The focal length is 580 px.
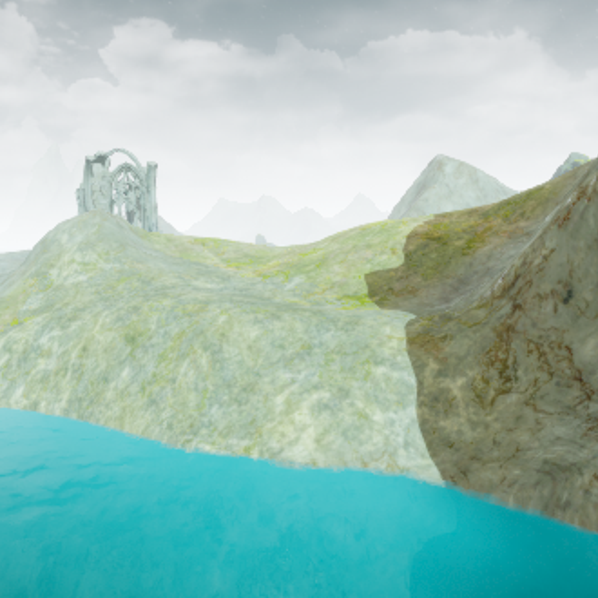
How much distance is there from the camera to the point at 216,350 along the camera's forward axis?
67.0 ft

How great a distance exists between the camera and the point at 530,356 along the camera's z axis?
58.6 ft

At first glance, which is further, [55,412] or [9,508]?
[55,412]

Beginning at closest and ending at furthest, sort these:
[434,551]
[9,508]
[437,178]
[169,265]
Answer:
[434,551], [9,508], [169,265], [437,178]

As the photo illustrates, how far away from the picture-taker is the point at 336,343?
2017 cm

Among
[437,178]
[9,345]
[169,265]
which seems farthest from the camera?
[437,178]

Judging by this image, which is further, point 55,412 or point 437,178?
point 437,178

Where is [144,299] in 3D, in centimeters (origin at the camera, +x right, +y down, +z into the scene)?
(-666, 3, 2403)

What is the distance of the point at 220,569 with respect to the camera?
1454cm

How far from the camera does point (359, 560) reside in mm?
14630

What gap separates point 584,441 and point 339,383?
673 centimetres

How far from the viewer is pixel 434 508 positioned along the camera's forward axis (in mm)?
15429

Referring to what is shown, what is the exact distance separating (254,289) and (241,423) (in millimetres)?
10904

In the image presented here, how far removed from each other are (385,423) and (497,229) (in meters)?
14.7

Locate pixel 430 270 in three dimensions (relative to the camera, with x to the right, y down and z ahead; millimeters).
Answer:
(5820, -1342, 27477)

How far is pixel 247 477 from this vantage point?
1660 cm

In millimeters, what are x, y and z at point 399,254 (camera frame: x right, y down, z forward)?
(4694, -2206, 28885)

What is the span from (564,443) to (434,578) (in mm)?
4562

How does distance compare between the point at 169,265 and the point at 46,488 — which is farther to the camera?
the point at 169,265

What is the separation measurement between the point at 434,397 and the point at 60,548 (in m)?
11.5

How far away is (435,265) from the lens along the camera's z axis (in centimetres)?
2771

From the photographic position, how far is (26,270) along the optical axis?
99.6 feet

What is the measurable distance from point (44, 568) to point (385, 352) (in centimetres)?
1193
